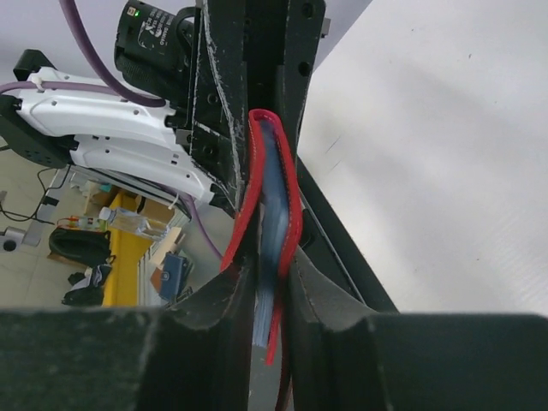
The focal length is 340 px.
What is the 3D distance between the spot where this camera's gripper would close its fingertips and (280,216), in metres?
0.035

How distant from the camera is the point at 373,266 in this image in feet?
1.389

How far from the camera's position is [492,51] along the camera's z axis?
40.8 centimetres

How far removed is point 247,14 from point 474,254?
1.025ft

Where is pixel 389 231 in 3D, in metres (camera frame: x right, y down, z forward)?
(0.145, 0.027, 0.425)

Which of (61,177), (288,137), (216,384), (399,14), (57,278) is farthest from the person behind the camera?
(57,278)

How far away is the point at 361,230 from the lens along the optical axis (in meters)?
0.458

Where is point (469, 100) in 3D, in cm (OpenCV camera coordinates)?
(23.9, -13.5, 40.7)

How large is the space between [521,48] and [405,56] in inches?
6.43

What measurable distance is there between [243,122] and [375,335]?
130 mm

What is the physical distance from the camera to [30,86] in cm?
35.3

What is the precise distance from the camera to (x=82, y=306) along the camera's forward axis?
2.313 meters

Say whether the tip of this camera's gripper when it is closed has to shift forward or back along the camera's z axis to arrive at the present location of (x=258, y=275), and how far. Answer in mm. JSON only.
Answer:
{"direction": "back", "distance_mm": 24}

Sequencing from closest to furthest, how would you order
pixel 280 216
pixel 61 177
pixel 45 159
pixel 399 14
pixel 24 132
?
pixel 280 216
pixel 24 132
pixel 45 159
pixel 399 14
pixel 61 177

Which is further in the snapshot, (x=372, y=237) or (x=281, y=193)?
(x=372, y=237)

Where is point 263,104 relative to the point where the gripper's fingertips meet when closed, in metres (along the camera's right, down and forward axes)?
(-0.005, -0.079, 0.045)

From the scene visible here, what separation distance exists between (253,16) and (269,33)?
12 mm

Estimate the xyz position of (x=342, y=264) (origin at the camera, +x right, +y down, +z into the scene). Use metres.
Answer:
(0.093, 0.075, 0.461)

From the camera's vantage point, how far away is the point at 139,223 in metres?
0.897

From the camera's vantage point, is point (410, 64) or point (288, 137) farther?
point (410, 64)

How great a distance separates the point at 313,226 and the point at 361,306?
443 millimetres

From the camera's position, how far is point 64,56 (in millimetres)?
624

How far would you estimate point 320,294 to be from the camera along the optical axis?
8.7 centimetres

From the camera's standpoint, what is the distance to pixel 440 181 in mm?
398

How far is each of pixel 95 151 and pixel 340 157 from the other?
35.7 centimetres

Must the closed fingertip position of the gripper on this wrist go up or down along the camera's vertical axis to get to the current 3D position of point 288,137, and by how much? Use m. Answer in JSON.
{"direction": "up", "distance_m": 0.052}
